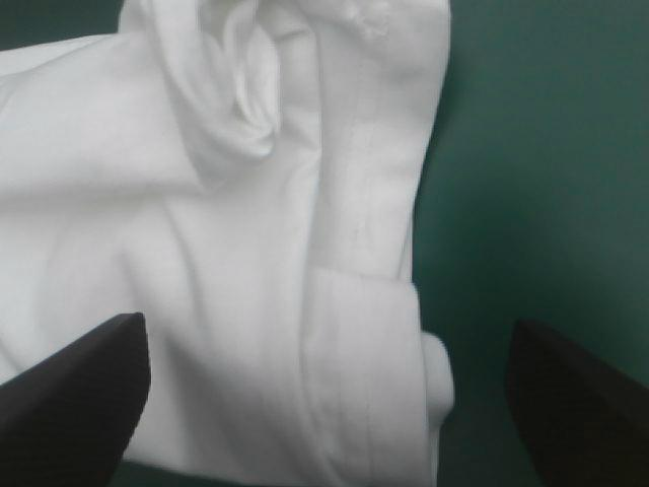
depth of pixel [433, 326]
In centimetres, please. Looks like 16.0cm.
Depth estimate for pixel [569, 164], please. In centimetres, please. Looks like 15.1cm.
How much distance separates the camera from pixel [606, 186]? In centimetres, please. I'd say 14.6cm.
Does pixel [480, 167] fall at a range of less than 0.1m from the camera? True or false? False.
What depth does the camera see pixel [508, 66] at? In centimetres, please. I'd estimate 15.6cm.
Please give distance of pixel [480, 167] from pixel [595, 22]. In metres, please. approx 0.052m
